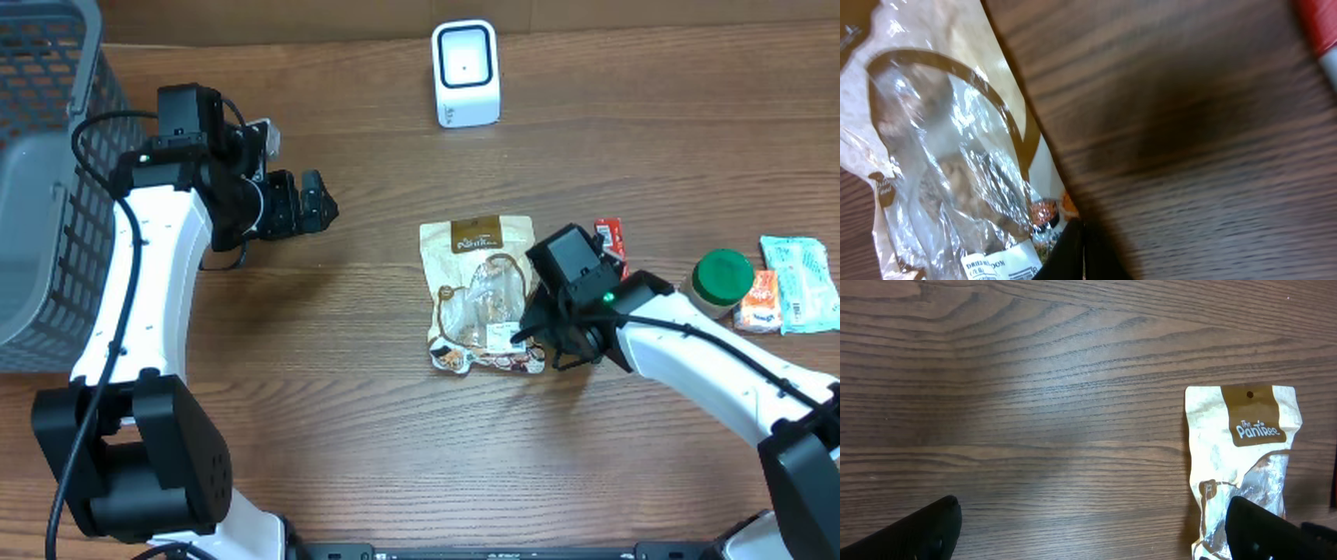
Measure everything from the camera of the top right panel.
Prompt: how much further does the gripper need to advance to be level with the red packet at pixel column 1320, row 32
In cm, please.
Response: Close to 1.4 centimetres.

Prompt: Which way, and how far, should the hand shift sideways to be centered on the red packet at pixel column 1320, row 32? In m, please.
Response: Roughly 0.074 metres to the right for the red packet at pixel column 1320, row 32.

